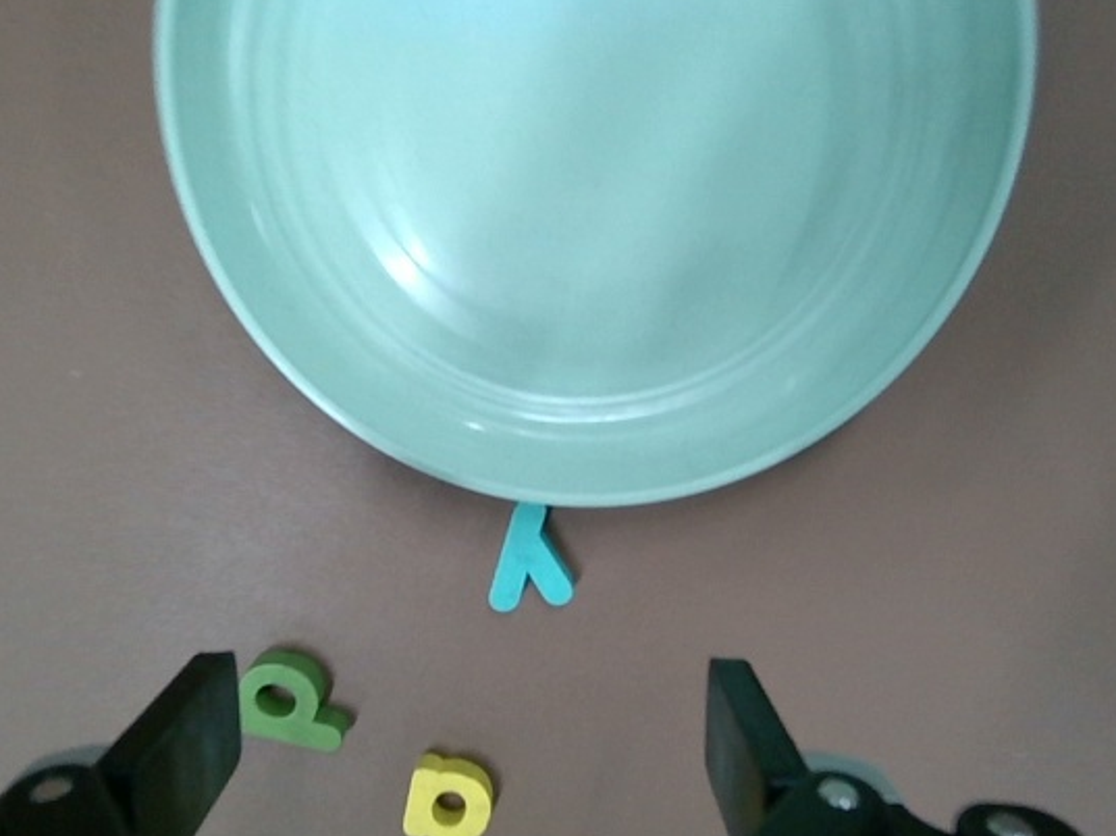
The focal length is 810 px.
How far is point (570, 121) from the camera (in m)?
0.203
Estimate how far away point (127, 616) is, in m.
0.234
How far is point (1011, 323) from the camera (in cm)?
21.4
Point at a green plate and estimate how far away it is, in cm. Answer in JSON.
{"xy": [591, 173], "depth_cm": 20.6}
